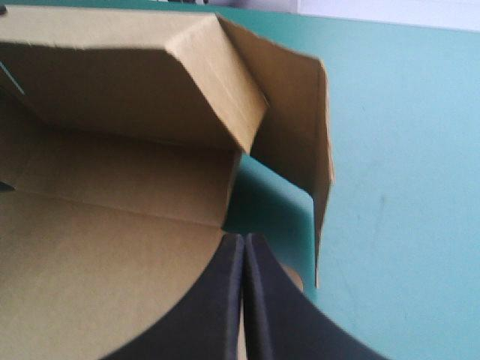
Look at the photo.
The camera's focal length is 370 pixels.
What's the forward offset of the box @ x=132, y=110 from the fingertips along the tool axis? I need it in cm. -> 27.9
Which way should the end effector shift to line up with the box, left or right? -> left
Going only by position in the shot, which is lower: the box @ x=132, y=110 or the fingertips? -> the fingertips
